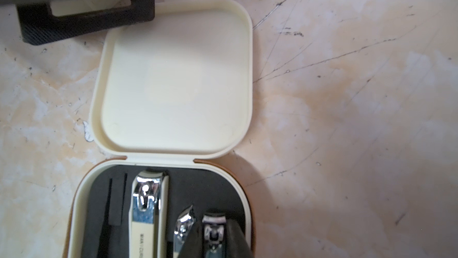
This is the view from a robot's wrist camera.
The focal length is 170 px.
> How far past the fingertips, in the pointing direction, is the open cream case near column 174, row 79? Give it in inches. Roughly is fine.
For the fingertips to be even with the open cream case near column 174, row 79, the arm must advance 3 inches.
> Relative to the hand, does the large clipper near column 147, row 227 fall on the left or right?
Measured against the claw, the large clipper near column 147, row 227 lies left.
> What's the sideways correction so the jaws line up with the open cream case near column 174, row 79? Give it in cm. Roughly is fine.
Measured left/right from the fingertips, the open cream case near column 174, row 79 sits 3 centimeters to the left.
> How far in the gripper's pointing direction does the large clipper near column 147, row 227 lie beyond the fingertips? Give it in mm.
Only counting the approach direction, the large clipper near column 147, row 227 is forward of the fingertip plane by 9 millimeters.
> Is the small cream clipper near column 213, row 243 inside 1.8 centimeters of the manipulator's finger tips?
yep
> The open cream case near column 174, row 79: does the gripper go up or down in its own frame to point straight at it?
In the tool frame, the vertical direction toward the open cream case near column 174, row 79 is up.
